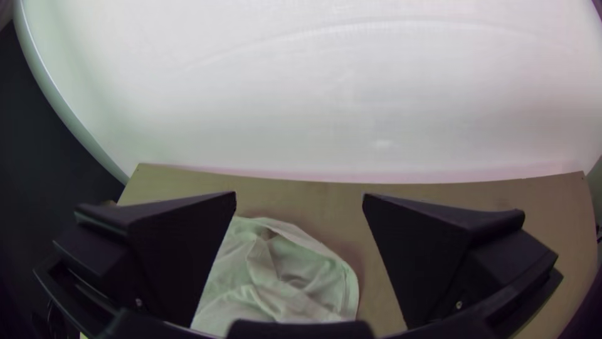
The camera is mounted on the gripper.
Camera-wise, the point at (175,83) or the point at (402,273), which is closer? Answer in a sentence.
The nearer to the camera, of the point at (175,83) and the point at (402,273), is the point at (402,273).
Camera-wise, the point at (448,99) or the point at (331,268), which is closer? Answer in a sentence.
The nearer to the camera, of the point at (448,99) and the point at (331,268), is the point at (448,99).
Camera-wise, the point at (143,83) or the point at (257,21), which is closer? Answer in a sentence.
The nearer to the camera, of the point at (143,83) and the point at (257,21), is the point at (257,21).
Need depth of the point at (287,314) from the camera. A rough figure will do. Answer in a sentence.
The point at (287,314) lies at roughly 0.21 m from the camera.
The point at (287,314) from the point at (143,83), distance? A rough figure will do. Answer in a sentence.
The point at (287,314) and the point at (143,83) are 0.43 m apart.
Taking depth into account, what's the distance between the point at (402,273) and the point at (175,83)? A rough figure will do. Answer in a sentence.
A string stretched from the point at (402,273) to the point at (175,83) would measure 0.36 m.
